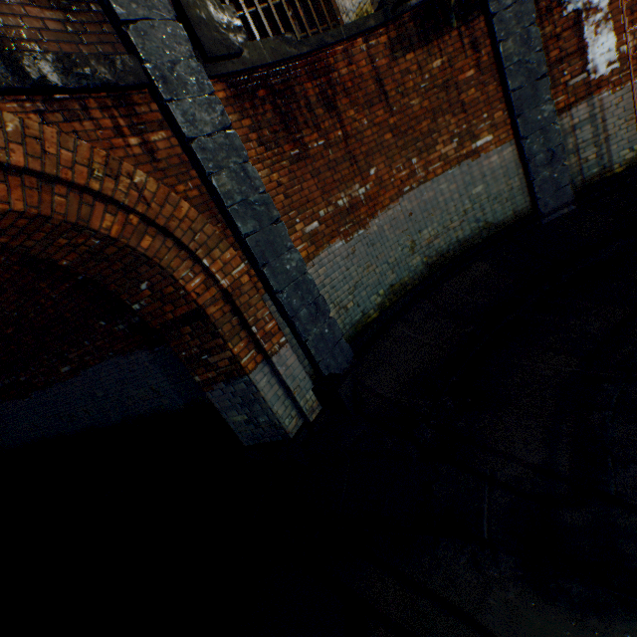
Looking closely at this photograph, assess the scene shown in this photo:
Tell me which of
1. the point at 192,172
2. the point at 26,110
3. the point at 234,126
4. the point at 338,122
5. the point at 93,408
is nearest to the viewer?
the point at 26,110

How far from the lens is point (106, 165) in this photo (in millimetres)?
2855

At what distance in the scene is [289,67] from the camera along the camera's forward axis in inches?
176

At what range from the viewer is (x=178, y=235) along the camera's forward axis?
3297mm

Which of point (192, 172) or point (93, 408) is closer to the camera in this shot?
point (192, 172)

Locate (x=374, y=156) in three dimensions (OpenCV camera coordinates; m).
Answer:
(0.93, -2.68, 5.27)

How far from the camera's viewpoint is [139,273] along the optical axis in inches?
133

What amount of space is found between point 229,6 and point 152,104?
5.92 feet

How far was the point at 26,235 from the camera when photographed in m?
2.76

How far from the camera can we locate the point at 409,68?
5219mm

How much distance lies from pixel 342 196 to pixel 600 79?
5047 millimetres

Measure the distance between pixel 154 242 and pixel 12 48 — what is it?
1.77 metres

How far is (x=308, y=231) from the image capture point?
472 cm

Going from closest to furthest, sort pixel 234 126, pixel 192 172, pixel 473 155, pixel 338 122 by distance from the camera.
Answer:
pixel 192 172
pixel 234 126
pixel 338 122
pixel 473 155

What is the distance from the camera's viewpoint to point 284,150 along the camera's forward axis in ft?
14.7

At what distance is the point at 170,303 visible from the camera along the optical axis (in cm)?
361

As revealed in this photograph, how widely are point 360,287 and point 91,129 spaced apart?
12.7 ft

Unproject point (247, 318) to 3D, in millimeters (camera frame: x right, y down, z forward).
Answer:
(-849, 6, 3799)

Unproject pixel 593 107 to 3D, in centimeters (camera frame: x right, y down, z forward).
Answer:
(492, -376, 570)

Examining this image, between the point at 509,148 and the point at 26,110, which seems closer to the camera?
the point at 26,110

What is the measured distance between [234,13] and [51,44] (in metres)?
2.26

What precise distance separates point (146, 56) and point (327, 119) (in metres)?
2.51

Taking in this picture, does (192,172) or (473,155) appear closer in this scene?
(192,172)
